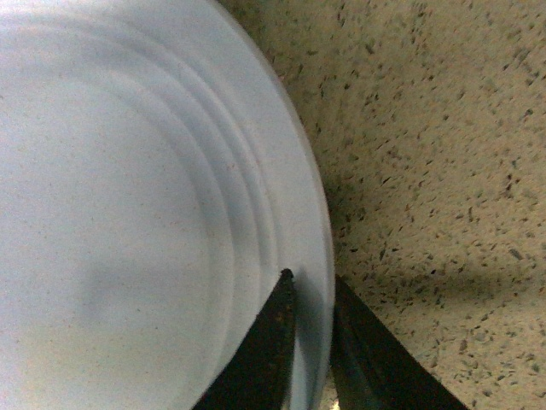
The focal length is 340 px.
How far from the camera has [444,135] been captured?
11.4 centimetres

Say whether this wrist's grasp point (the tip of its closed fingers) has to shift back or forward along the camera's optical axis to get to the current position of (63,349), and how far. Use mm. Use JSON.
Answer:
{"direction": "forward", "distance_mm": 19}

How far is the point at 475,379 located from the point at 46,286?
149 mm

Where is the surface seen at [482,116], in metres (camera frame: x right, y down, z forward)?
(0.070, -0.031, 0.113)

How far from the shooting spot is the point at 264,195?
4.15 inches

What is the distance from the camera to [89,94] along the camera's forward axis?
0.119m

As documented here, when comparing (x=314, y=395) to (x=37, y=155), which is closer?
(x=314, y=395)

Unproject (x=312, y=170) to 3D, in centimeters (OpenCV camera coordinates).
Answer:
(0.9, -0.9, 8.2)

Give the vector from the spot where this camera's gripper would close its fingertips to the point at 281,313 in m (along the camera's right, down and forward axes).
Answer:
(-0.006, 0.002, -0.021)

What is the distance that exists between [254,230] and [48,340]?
8.5cm

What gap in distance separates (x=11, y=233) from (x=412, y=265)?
14.1 centimetres

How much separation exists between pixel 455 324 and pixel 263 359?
76 mm

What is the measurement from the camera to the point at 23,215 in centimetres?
12.0

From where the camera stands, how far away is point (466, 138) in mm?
113

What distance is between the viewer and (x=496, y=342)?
0.109 m

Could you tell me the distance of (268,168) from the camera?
0.332 feet

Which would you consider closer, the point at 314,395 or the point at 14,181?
the point at 314,395

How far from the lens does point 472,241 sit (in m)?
0.111

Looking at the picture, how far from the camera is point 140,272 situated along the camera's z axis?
0.116 meters

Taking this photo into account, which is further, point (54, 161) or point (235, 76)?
point (54, 161)

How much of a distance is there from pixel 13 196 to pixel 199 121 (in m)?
0.074

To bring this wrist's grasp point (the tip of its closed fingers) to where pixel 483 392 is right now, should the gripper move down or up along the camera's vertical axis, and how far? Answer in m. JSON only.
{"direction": "down", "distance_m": 0.036}

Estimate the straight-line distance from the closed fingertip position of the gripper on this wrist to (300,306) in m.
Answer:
0.011

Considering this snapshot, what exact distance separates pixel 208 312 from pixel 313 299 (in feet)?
0.145

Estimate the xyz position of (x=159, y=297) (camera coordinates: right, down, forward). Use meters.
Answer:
(-0.039, 0.030, 0.116)
